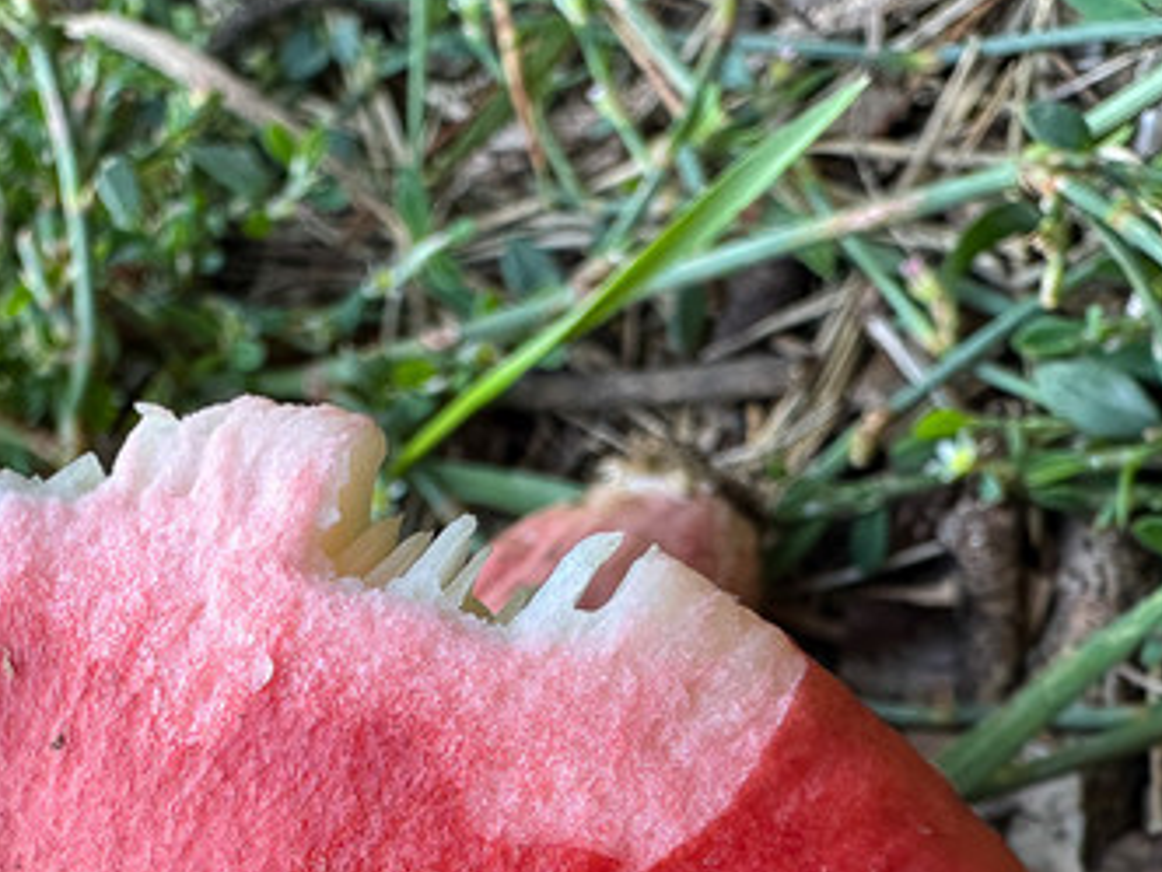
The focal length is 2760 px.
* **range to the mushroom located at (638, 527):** 8.2 in
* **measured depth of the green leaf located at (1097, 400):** 7.7 in
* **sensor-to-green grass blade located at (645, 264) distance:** 7.6 in
